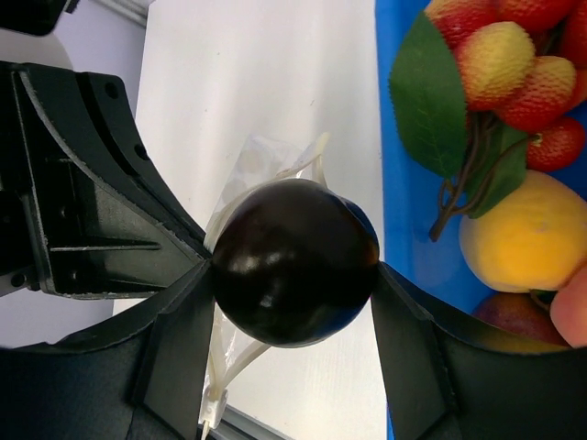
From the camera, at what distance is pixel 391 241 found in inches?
8.64

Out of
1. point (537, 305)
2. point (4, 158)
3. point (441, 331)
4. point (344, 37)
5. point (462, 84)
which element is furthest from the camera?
point (344, 37)

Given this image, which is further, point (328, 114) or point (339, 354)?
point (328, 114)

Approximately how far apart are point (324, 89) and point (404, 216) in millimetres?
263

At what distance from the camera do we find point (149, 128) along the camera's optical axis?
696 mm

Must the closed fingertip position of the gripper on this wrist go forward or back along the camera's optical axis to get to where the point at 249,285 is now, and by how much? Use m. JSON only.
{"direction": "back", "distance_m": 0.027}

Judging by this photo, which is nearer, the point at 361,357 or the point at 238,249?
the point at 238,249

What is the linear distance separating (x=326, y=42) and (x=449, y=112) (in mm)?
307

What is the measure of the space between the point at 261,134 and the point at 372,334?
29.2 cm

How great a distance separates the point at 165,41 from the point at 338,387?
68.5cm

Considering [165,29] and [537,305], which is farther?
[165,29]

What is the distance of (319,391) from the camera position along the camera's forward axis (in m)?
0.39

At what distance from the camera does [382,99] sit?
0.764 feet

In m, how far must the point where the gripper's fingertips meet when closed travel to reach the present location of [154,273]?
0.07

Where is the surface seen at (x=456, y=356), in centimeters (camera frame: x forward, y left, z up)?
(6.8, -3.0, -2.5)

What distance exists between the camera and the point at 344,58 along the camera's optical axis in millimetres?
412

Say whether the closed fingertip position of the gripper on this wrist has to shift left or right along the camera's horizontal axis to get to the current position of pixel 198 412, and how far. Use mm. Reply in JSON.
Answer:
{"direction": "left", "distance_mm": 30}

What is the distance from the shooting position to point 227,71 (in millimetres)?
553

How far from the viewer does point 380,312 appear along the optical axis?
127mm

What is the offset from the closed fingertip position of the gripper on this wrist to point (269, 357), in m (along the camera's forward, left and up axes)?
(0.291, 0.033, -0.144)

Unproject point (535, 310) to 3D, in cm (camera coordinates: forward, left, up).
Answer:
(22.9, -15.4, -5.6)

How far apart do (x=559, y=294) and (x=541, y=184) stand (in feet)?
0.22

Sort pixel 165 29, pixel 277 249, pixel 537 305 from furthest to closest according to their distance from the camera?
pixel 165 29 > pixel 537 305 > pixel 277 249

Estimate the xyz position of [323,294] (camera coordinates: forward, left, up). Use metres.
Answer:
(0.121, -0.009, -0.024)

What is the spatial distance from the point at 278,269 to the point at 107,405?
0.215 ft

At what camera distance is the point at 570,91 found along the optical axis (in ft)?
0.60

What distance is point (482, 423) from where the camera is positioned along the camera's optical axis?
6.3cm
